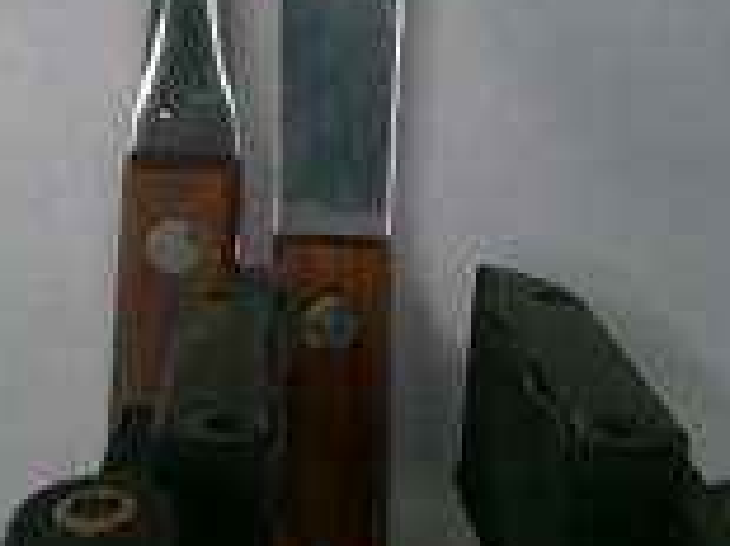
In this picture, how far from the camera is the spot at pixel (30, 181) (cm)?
~11.8 centimetres.
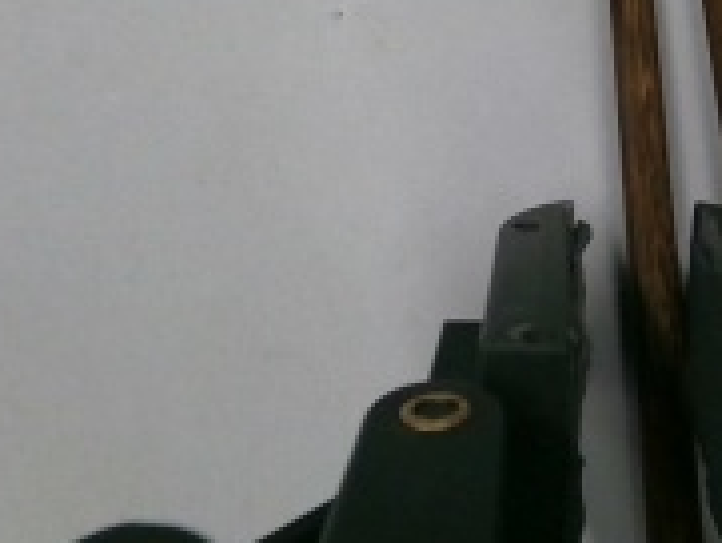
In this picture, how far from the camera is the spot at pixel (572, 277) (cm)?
~8.1 centimetres.
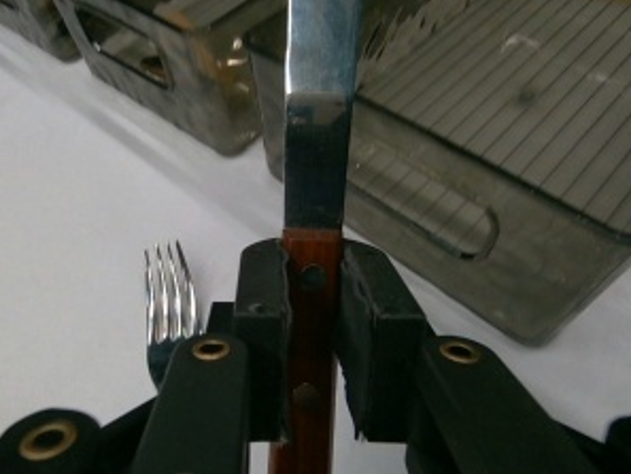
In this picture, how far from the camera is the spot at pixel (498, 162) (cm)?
~24.1 centimetres.
